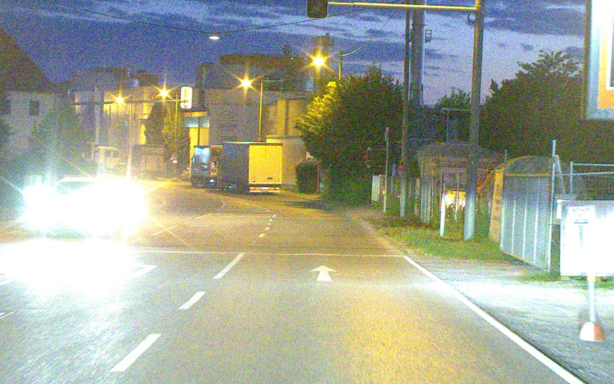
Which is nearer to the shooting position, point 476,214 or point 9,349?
point 9,349

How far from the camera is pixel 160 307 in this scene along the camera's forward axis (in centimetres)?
1850

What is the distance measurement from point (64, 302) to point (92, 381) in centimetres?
765

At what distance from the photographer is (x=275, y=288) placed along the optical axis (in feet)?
73.5

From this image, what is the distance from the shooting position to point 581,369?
43.6ft

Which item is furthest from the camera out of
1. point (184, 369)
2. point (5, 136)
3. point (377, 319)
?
point (5, 136)

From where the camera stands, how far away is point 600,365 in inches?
540

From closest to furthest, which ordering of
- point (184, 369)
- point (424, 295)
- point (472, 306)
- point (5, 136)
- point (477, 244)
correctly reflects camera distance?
point (184, 369) < point (472, 306) < point (424, 295) < point (477, 244) < point (5, 136)

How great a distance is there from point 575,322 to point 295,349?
16.8 ft

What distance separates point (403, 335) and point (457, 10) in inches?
879

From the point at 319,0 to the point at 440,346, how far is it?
22914 millimetres

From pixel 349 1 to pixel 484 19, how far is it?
3.34 meters

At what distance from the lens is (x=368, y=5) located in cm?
3712

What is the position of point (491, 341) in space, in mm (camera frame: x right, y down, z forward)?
(1847, 1495, 15127)

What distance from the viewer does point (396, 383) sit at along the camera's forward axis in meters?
11.8

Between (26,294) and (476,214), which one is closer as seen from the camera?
(26,294)

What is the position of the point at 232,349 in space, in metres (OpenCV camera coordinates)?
(-0.70, 1.47, 14.19)

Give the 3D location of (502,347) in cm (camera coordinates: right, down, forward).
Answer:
(190, 150, 1461)

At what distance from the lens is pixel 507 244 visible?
3369 cm

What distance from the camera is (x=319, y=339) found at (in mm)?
14989

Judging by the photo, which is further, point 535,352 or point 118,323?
point 118,323

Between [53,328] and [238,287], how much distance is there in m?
6.73

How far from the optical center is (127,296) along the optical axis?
786 inches
